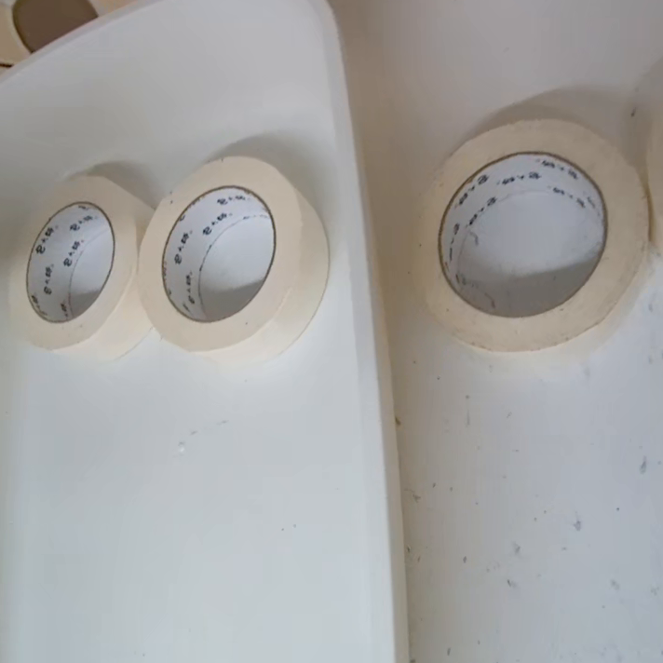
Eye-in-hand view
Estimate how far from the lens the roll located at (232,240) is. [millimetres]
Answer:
415
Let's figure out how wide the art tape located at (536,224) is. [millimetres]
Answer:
107
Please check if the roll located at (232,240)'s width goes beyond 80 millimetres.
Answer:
Yes
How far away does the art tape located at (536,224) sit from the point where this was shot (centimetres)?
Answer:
34.0
